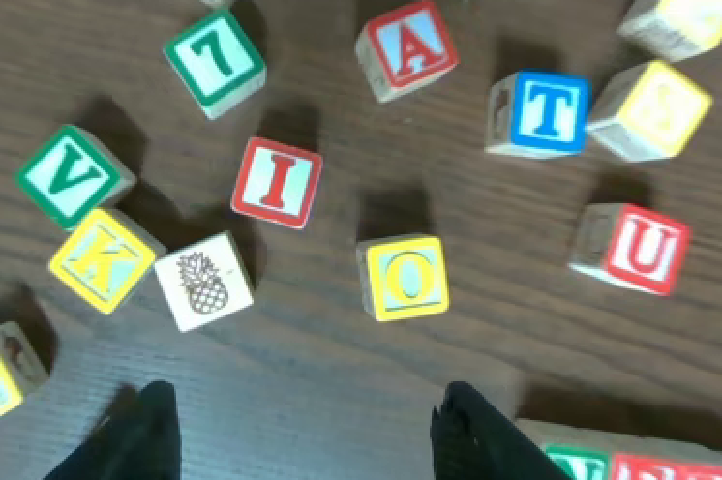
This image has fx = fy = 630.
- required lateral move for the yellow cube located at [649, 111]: right
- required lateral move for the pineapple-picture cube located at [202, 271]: left
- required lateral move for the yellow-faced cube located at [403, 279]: right
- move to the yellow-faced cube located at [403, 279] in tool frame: right: 0.040 m, down: 0.065 m, forward: 0.136 m
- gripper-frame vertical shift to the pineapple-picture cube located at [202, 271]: down: 0.060 m
